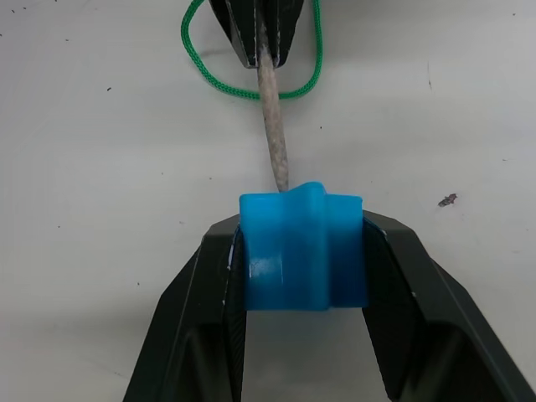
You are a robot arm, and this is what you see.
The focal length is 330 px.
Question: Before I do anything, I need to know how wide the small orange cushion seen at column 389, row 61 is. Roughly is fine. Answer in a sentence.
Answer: I can't tell, because I don't see any small orange cushion.

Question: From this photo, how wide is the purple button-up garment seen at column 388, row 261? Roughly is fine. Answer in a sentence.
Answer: I don't see the purple button-up garment anywhere in the frame.

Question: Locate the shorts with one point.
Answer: The camera can't see the shorts from here.

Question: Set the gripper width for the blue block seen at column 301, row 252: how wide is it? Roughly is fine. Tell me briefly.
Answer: Looks like 3 centimeters.

